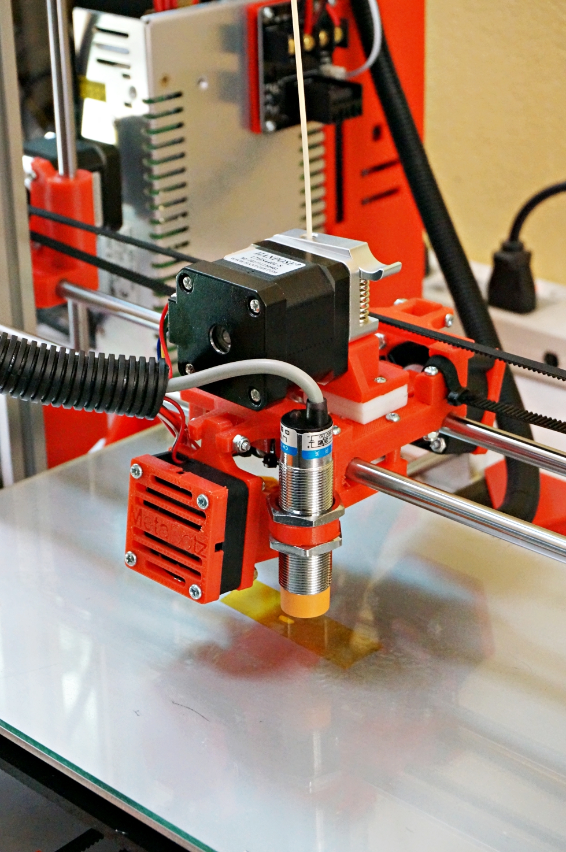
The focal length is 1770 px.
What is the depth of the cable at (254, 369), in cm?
58.6
